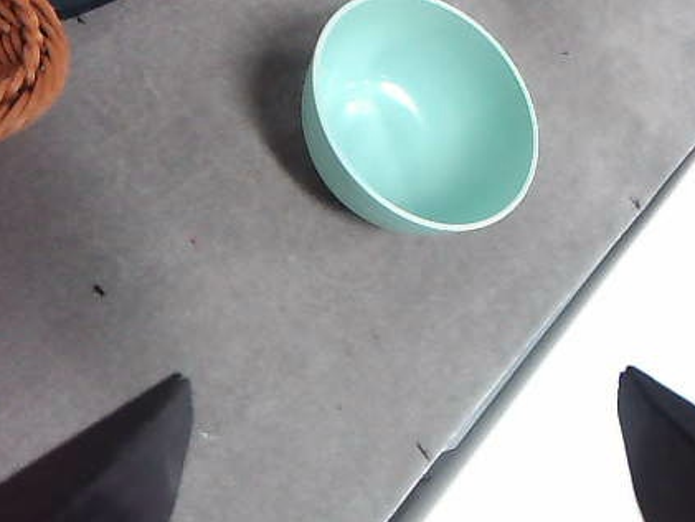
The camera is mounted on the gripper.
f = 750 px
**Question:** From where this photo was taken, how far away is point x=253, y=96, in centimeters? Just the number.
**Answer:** 36.7

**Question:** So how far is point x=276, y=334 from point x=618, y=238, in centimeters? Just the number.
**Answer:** 22.7

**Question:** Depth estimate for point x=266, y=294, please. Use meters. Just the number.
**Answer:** 0.342

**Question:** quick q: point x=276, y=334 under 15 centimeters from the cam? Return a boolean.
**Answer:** False

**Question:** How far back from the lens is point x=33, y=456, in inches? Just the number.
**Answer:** 11.4

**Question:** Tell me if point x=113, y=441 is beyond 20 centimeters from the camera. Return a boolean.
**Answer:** False

